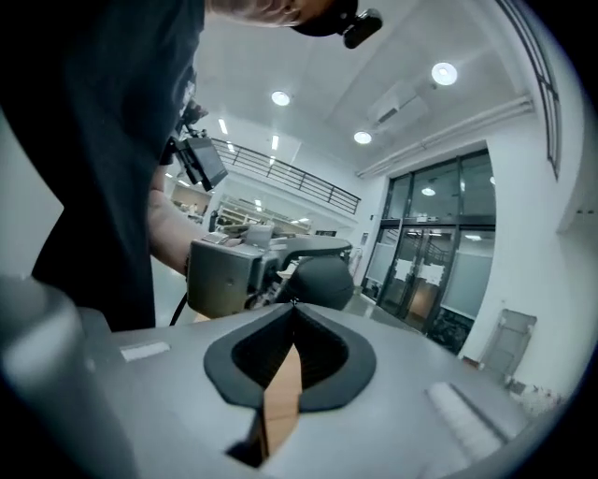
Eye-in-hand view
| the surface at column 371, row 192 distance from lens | 444 cm |
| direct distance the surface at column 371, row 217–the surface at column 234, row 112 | 560 cm |
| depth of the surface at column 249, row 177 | 404 cm |
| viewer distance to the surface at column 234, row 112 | 350 cm |
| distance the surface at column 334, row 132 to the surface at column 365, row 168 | 171 cm |
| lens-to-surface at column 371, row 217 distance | 417 cm |
